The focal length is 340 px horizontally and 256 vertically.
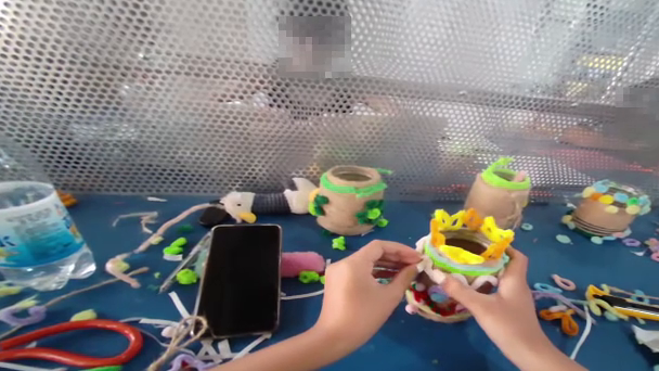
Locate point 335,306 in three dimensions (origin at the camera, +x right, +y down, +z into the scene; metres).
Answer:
(0.005, 0.125, 0.263)

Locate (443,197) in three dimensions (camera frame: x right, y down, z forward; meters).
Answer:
(0.232, 0.031, 0.673)

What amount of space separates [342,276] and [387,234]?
0.287 m

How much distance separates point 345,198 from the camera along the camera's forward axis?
46.3cm

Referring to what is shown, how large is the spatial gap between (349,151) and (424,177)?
0.557 feet

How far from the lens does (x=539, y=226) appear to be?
22.17 inches

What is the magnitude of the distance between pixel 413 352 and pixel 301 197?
13.16 inches

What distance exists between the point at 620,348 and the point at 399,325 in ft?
0.825

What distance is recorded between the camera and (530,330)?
0.236 meters

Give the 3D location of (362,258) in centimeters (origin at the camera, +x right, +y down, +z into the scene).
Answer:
(2.7, 7.9, 27.7)

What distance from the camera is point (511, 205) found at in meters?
0.482

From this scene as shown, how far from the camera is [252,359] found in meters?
0.235

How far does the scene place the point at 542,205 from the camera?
65.6 cm

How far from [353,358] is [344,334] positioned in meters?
0.092

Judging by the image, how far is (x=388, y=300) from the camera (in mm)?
263

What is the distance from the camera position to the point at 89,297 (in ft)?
1.297

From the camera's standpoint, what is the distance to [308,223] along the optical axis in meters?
0.540
